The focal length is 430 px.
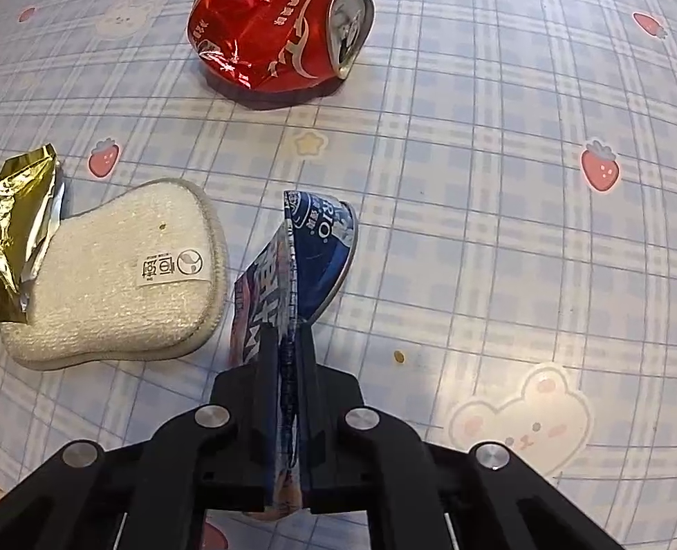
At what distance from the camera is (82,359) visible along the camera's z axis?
19.1 centimetres

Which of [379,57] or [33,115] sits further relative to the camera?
[33,115]

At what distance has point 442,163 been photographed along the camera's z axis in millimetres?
206

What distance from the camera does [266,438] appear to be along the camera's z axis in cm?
7.7

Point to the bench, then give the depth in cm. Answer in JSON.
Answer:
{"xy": [559, 181], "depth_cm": 19.5}

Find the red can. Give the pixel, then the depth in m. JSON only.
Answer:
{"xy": [281, 31], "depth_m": 0.196}

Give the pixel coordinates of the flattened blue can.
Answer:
(294, 277)

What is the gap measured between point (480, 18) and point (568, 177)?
122 mm

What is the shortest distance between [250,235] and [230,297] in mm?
33

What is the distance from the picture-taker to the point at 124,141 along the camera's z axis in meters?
0.23

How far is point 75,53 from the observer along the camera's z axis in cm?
27.3

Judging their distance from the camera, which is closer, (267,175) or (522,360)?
(522,360)

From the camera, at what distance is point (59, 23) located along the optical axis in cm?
29.3

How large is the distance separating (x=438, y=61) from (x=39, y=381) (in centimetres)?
30.1

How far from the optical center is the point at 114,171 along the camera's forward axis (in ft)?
0.75

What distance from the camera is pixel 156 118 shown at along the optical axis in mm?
237

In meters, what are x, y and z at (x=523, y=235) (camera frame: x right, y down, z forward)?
(0.089, -0.017, 0.190)

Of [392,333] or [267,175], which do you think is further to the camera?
[267,175]

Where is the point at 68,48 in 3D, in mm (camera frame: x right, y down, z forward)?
(-232, -194, 277)

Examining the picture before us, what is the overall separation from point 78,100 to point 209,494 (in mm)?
303
